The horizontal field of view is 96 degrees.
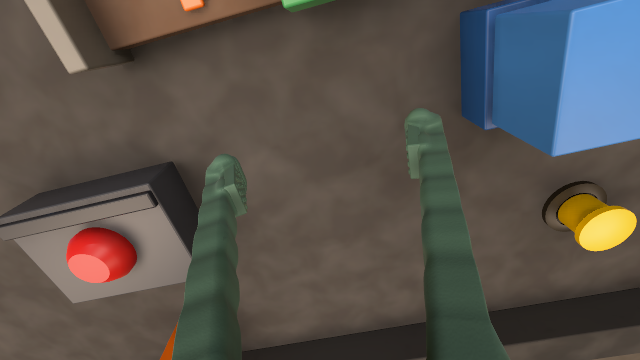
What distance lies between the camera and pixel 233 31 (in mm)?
245

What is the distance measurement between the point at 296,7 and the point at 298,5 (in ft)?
0.035

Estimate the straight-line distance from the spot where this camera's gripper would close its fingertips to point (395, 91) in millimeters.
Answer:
135

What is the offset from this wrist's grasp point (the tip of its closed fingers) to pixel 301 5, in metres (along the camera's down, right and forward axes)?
(-0.090, -0.012, 0.006)

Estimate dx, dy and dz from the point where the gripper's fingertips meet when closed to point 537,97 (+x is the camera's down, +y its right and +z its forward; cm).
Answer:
(-3.3, 13.1, 0.4)

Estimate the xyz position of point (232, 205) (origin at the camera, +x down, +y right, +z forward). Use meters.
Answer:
(0.012, -0.043, 0.141)

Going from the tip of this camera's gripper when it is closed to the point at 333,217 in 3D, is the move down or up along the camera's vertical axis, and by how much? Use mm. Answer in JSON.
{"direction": "down", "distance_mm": 61}

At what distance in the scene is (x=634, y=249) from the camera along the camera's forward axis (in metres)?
0.359

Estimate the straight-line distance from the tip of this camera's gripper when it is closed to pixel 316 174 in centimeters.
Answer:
13.6

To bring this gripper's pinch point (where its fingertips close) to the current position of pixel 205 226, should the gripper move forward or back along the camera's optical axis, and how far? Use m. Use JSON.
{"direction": "back", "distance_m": 0.058}

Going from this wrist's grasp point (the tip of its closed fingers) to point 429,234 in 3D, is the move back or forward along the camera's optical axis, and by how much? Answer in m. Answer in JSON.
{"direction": "back", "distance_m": 0.091}

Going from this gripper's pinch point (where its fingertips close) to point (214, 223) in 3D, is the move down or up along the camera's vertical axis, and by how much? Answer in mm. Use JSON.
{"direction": "down", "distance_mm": 35}

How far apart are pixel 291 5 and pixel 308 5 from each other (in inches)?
1.07

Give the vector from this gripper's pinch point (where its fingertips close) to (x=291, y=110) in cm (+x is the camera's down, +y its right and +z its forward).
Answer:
(-4.9, -2.8, 10.4)

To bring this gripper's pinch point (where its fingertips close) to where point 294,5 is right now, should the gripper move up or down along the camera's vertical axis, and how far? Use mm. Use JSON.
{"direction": "up", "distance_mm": 85}

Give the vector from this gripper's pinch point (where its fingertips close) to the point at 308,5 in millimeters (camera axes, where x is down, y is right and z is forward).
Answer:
(-98, -9, 20)

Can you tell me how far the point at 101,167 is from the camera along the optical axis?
0.994 ft

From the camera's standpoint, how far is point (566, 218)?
0.313m

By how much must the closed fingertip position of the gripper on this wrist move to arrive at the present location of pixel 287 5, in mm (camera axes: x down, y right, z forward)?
(-85, -20, -3)
